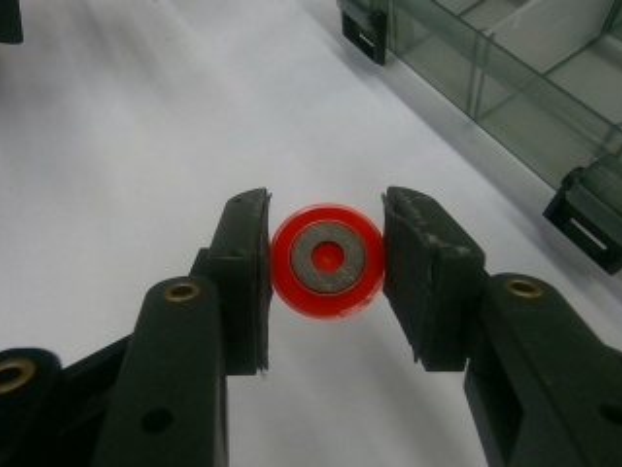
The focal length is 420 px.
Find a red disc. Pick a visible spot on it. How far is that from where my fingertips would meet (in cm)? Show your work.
Where the fingertips would meet: at (330, 258), depth ≈ 11.2 cm
Red disc: at (333, 304), depth ≈ 9.0 cm
Ahead = object depth - fingertip depth = 9.0 - 11.2 = -2.2 cm
Right of the fingertips ≈ -0.1 cm
Down from the fingertips ≈ 0.9 cm
Distance = sqrt(ahead^2 + right^2 + down^2) = sqrt((-2.2)^2 + (-0.1)^2 + 0.9^2) = 2.4 cm
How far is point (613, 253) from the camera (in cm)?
11.8
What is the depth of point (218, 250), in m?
0.077
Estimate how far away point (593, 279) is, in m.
0.129
